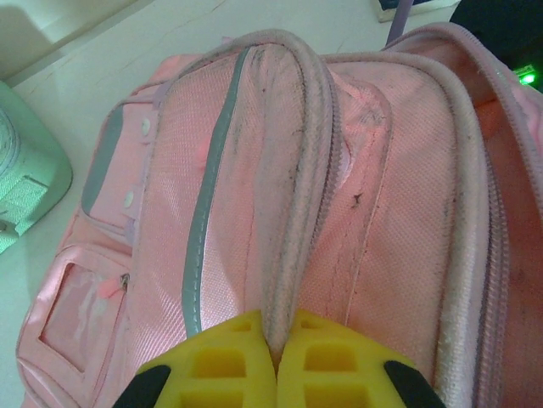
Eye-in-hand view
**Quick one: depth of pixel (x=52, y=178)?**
360 mm

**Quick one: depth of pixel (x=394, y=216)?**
96 mm

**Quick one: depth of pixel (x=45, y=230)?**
373 mm

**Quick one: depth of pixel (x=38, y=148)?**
346 mm

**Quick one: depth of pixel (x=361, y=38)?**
398 mm

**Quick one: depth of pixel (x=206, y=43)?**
422 mm

